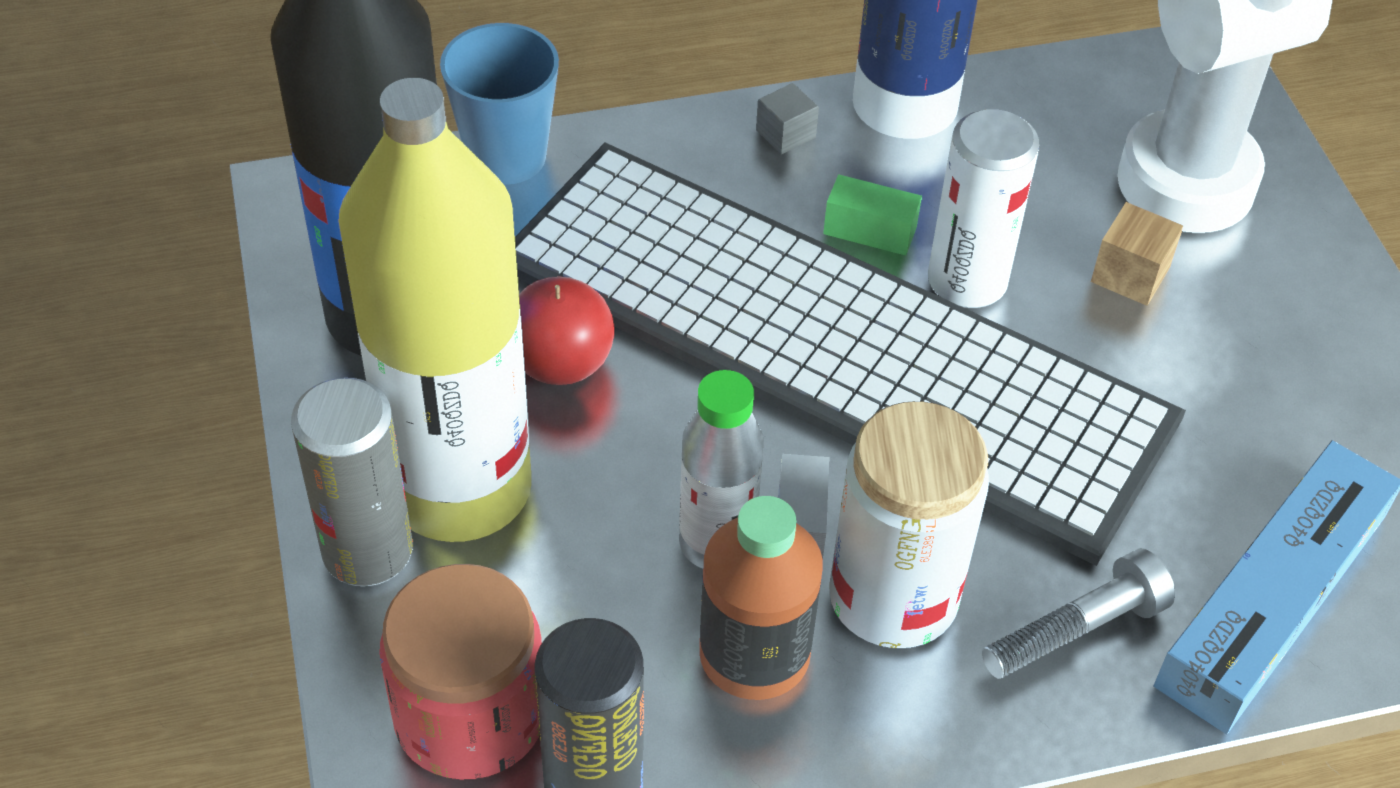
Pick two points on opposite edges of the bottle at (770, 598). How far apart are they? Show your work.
True size ≈ 6.1 cm
Edge pixels: (702, 592), (817, 603)
Size in the image = √((817 − 702)² + (603 − 592)²) = 116 px
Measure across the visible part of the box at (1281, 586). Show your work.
True size ≈ 5.0 cm
Edge pixels: (1241, 557), (1315, 611)
Size in the image = √((1315 − 1241)² + (611 − 557)²) = 92 px
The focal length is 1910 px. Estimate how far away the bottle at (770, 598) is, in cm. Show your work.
Depth = focal length × true size / size in the image = 1910 × 6.1 / 116 = 100.4 cm
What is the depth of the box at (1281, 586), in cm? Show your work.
Depth = focal length × true size / size in the image = 1910 × 5.0 / 92 = 103.8 cm
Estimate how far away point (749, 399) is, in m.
1.02
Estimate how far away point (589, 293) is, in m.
1.17
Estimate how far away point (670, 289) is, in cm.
123.1
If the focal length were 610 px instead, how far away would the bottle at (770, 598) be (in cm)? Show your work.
Depth = focal length × true size / size in the image = 610 × 6.1 / 116 = 32.1 cm
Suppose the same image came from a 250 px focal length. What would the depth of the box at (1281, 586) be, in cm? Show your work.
Depth = focal length × true size / size in the image = 250 × 5.0 / 92 = 13.6 cm
